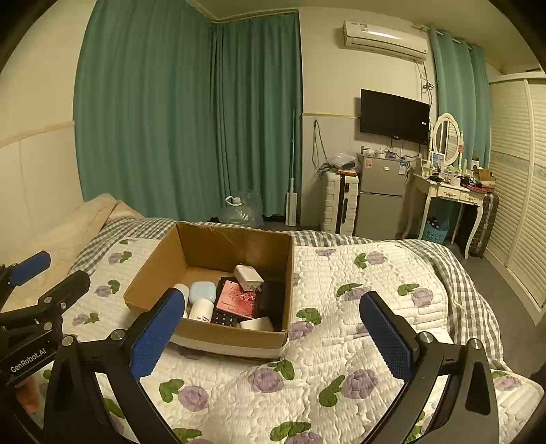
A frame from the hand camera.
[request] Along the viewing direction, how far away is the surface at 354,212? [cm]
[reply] approx. 166.8 cm
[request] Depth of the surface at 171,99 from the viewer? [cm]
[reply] approx. 129.1 cm
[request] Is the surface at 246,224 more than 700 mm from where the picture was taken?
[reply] yes
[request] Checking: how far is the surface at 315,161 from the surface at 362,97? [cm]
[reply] approx. 81.4 cm
